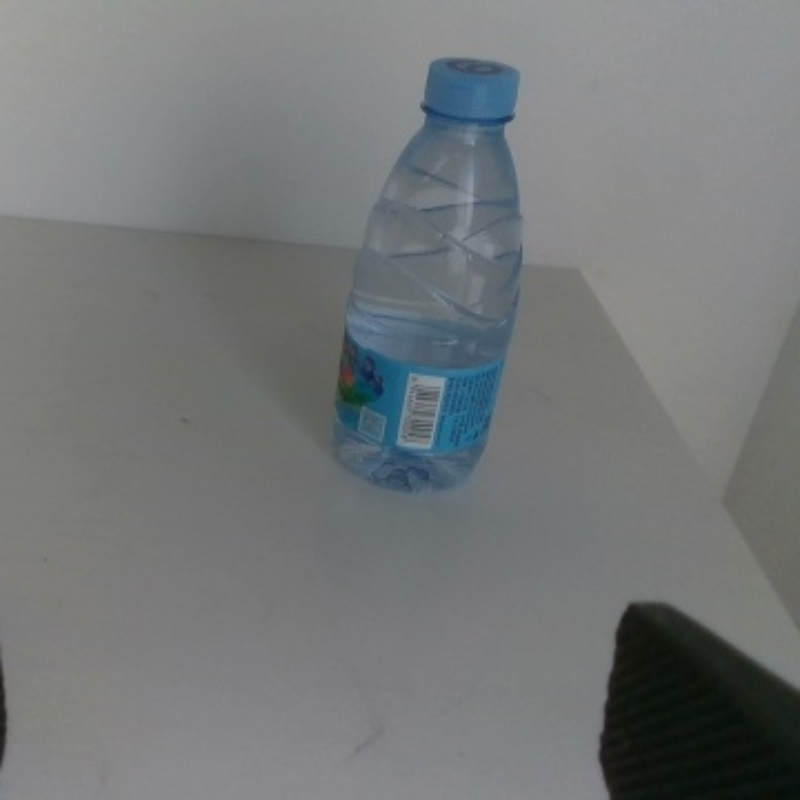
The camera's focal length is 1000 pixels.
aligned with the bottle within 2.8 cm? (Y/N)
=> N
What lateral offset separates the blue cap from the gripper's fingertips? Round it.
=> Approximately 7 cm right.
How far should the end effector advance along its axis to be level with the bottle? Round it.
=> About 27 cm, forward only.
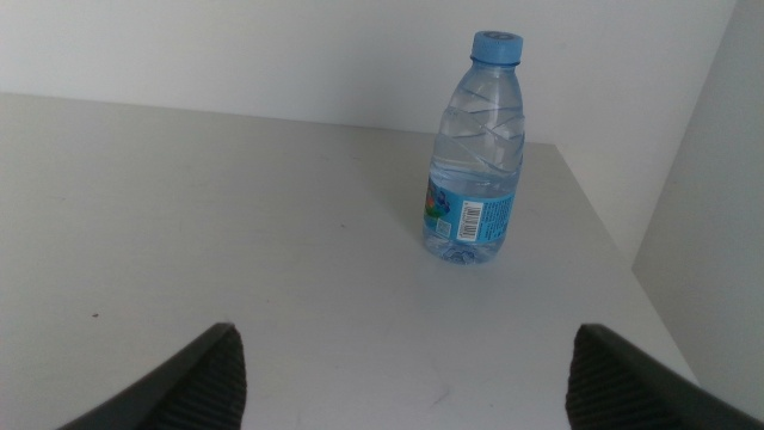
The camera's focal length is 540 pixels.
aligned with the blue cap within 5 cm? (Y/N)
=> N
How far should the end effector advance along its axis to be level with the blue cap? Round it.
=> About 26 cm, forward only.
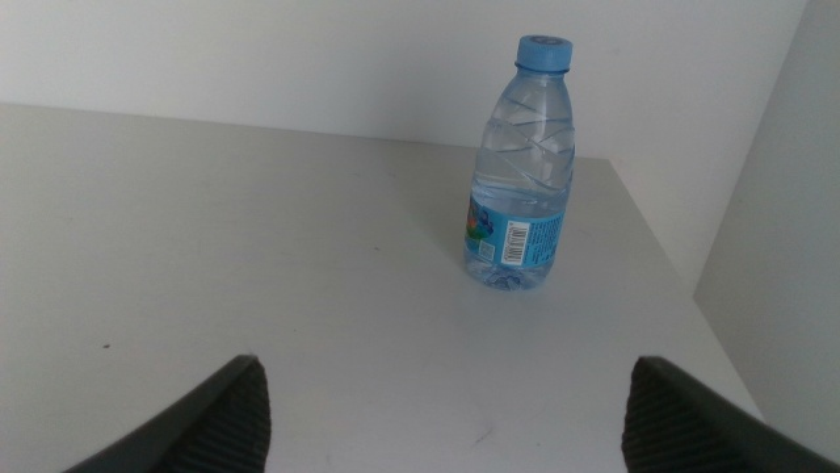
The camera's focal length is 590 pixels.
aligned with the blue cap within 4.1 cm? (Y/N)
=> N
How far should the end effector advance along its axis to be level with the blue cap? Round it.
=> About 26 cm, forward only.
